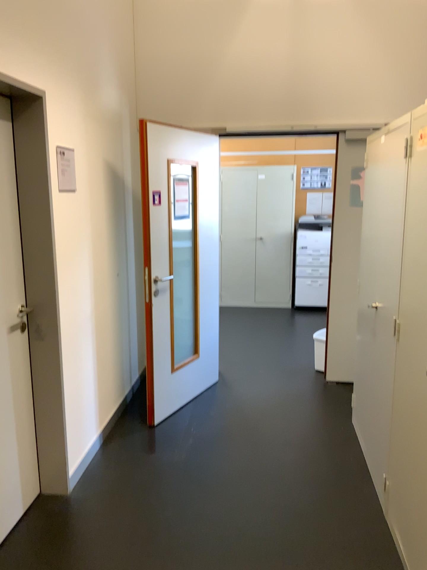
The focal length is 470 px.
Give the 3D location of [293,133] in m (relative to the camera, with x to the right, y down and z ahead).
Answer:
(0.62, -1.11, 3.63)

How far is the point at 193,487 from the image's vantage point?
2559mm

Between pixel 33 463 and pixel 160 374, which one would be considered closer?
pixel 33 463

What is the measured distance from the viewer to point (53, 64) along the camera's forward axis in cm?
224

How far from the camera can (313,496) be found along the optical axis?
8.12ft

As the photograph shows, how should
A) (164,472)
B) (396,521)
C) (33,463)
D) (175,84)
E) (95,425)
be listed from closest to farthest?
(396,521)
(33,463)
(164,472)
(95,425)
(175,84)

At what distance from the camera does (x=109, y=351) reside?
10.7ft

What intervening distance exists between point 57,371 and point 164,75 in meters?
2.46

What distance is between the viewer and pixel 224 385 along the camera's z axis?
392 centimetres

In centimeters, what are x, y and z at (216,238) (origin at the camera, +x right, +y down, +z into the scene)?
(2, -32, 378)

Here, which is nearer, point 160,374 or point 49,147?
point 49,147

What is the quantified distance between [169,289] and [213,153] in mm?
1078

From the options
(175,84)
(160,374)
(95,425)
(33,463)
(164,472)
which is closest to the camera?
(33,463)

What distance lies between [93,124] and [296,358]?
289 cm

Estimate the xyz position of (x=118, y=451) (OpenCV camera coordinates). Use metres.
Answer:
(-0.58, 1.07, 2.91)

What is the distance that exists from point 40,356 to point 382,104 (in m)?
2.97

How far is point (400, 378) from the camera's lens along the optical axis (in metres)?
2.07

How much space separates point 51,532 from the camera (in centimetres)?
220

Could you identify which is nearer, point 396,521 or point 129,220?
point 396,521

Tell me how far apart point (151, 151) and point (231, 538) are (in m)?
2.22

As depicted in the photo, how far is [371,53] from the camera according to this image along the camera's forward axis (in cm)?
349

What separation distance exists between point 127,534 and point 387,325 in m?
1.56

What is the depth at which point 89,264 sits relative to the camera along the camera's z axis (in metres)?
2.77
